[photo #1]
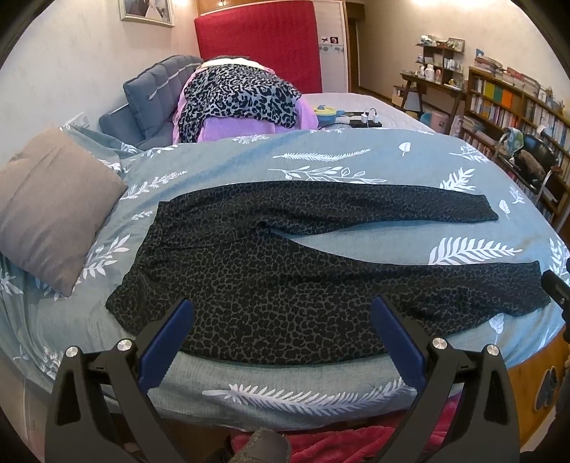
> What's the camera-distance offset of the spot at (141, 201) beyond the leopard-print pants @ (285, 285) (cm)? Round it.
20 centimetres
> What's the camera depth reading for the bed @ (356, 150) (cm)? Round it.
64 centimetres
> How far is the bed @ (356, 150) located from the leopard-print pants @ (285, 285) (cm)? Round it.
53 centimetres
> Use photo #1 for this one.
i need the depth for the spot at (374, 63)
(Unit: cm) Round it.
360 centimetres
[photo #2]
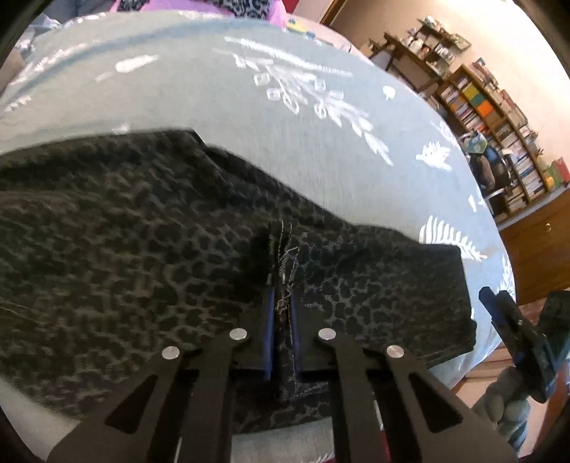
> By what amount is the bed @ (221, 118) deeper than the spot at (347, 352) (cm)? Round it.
15 centimetres
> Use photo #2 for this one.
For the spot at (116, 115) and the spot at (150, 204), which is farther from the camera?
the spot at (116, 115)
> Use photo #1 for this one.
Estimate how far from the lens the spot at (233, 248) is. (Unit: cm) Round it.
38 centimetres
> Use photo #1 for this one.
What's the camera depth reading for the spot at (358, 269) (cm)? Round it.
33 centimetres
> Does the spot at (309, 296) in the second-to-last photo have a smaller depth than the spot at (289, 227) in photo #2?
no
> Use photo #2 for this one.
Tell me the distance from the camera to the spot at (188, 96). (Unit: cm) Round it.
21 centimetres
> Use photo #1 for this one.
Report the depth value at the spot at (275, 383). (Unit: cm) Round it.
22 centimetres
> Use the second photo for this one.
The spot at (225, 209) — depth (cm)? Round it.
16 centimetres
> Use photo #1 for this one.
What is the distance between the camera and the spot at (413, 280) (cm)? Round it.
31 centimetres
